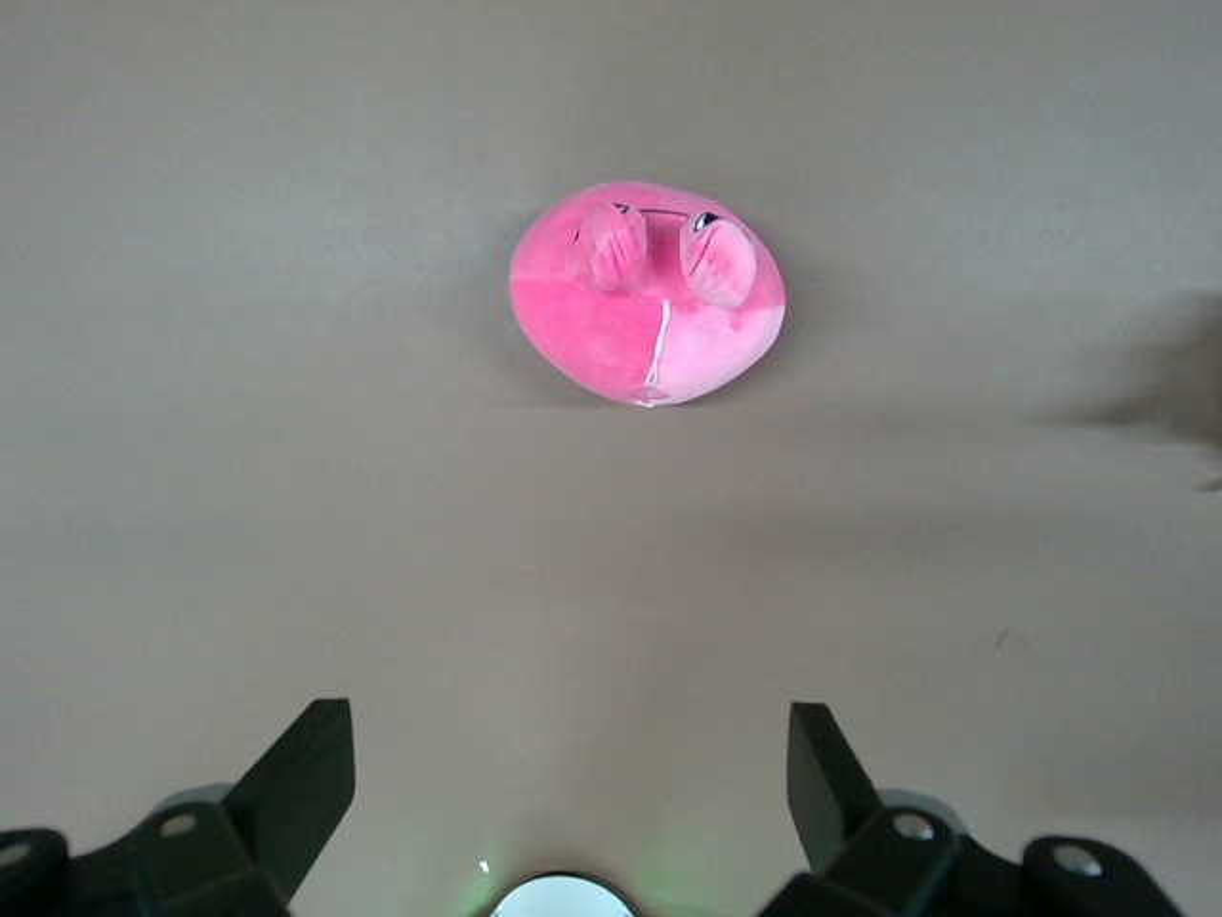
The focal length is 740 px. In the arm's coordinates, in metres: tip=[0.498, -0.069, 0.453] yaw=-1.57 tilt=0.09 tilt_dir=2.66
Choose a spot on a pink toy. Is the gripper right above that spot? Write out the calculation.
Pink toy: at (646, 295)
Going straight down, the gripper lands at: (626, 451)
Gap right in the picture ≈ 0.017 m
Gap up in the picture ≈ 0.117 m
Picture right, in the arm's axes = (cos(yaw), sin(yaw)) = (cos(-1.57), sin(-1.57)) = (0.001, -1.000)
Picture up, in the arm's axes = (-sin(yaw), cos(yaw)) = (1.000, 0.001)
Move = gap right · picture right + gap up · picture up = 0.017 · (0.001, -1.000) + 0.117 · (1.000, 0.001) = (0.117, -0.017) m
Goal = tip + move = (0.498, -0.069) + (0.117, -0.017) = (0.615, -0.086) m
Distance to move = √(0.117² + (-0.017)²) = 0.118 m
Lined up (within 0.02 m)? 0.118 ≥ 0.02, so no
